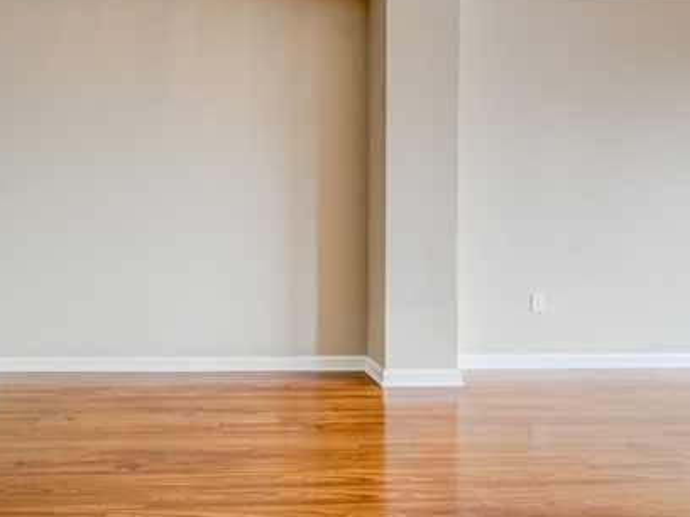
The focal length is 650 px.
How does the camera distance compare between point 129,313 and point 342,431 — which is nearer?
point 342,431

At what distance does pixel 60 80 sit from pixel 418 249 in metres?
2.49

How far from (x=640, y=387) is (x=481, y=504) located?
2100mm

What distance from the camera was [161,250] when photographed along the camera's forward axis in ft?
13.5

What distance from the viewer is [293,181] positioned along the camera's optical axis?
4.19 m

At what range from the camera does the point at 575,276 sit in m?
4.44

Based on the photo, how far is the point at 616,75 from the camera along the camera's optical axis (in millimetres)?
4420

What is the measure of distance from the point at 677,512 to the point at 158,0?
3.79m

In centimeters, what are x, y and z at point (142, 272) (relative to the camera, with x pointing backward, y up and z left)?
(-410, -9, 131)

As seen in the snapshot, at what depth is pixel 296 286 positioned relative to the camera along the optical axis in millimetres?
4225

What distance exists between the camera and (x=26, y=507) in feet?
7.01

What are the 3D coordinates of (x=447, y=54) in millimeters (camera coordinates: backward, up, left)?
(-3846, 1193, -590)

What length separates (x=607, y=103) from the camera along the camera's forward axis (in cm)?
443

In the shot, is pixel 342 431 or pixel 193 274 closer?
pixel 342 431

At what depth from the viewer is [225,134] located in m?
4.13

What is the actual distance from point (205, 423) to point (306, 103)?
213cm

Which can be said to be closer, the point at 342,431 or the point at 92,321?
the point at 342,431

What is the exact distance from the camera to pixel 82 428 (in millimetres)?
2970

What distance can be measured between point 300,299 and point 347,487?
1.94 m

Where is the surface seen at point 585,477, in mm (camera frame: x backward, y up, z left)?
(-2596, -832, -908)

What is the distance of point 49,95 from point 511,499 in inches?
137
